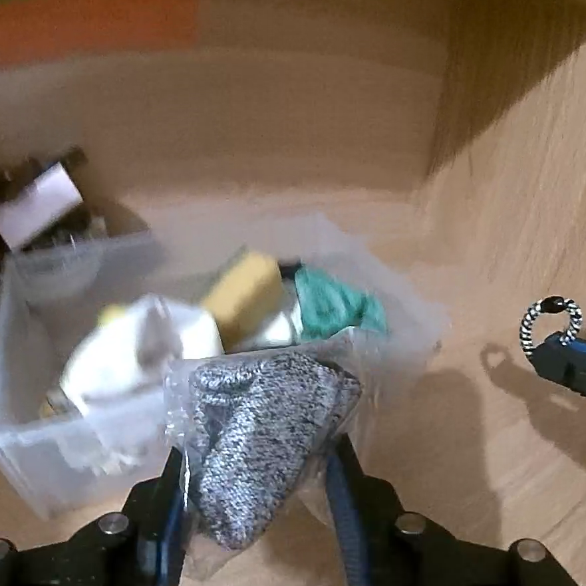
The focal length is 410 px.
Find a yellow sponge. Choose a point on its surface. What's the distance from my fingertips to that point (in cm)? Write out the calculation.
Where the fingertips would meet: at (263, 450), depth ≈ 13.1 cm
Yellow sponge: at (250, 293), depth ≈ 24.5 cm
Ahead = object depth - fingertip depth = 24.5 - 13.1 = 11.4 cm
Right of the fingertips ≈ -0.8 cm
Down from the fingertips ≈ -6.5 cm
Distance = √(ahead² + right² + down²) = √(11.4² + (-0.8)² + (-6.5)²) = 13.1 cm
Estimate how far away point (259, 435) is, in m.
0.104
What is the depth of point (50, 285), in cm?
26.3
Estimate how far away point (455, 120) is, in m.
0.411
